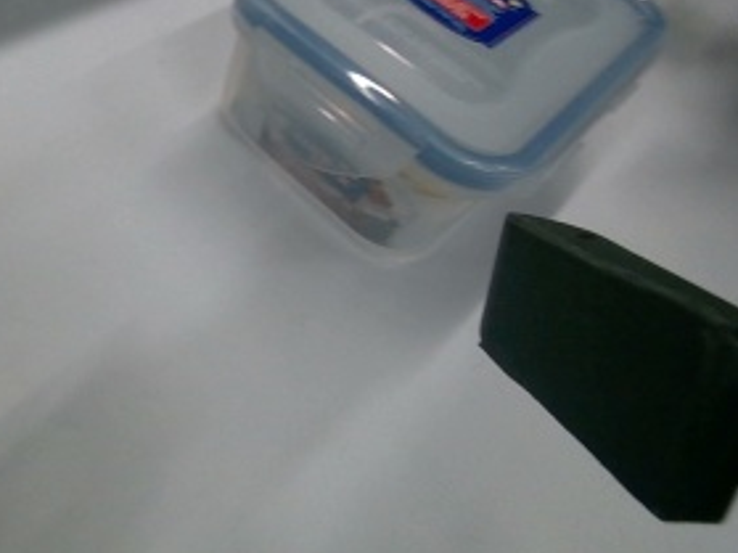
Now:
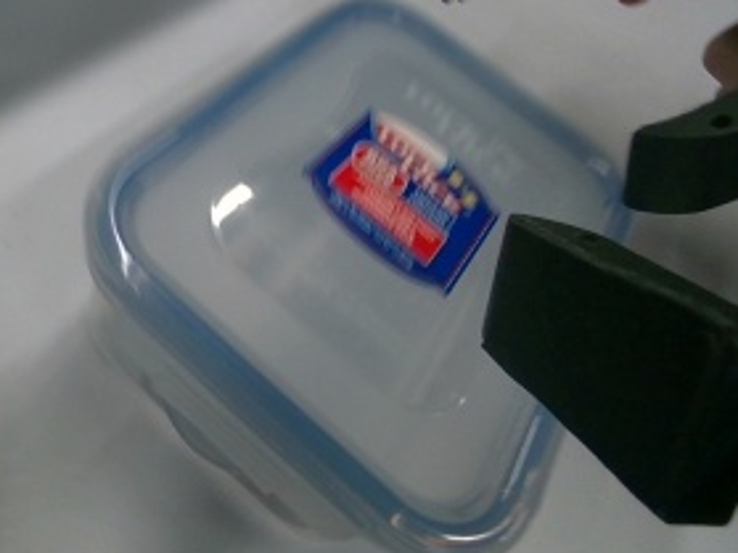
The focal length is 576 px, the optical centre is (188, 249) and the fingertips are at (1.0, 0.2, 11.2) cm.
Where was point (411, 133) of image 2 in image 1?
out of view
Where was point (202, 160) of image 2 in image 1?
out of view
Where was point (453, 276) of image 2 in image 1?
[495, 39]
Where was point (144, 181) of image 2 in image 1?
out of view
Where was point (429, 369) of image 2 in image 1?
[476, 83]
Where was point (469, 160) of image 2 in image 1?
out of view
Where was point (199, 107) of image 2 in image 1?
out of view
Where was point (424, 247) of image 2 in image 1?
[475, 21]
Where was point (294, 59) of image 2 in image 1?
out of view
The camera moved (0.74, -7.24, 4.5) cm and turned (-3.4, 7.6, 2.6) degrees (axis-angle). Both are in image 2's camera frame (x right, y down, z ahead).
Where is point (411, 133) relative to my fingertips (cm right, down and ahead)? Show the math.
In image 1: out of view, so can't triangulate
Depth ≈ 12.9 cm
Right of the camera = (x - centre x) * depth / focal length = (411 - 188) * 12.9 / 576 = 5.0 cm
Down from the camera = (y - centre y) * depth / focal length = (133 - 249) * 12.9 / 576 = -2.6 cm
Offset = (right, down, depth) - fingertips = (5.0, -2.6, 12.9) - (1.0, 0.2, 11.2) = (4.0, -2.8, 1.7) cm
Would the fingertips close on that exact spot? no
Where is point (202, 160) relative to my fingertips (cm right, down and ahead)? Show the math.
In image 1: out of view, so can't triangulate
Depth ≈ 11.0 cm
Right of the camera = (x - centre x) * depth / focal length = (202 - 188) * 11.0 / 576 = 0.3 cm
Down from the camera = (y - centre y) * depth / focal length = (160 - 249) * 11.0 / 576 = -1.7 cm
Offset = (right, down, depth) - fingertips = (0.3, -1.7, 11.0) - (1.0, 0.2, 11.2) = (-0.7, -1.9, -0.2) cm
Would the fingertips close on that exact spot? no
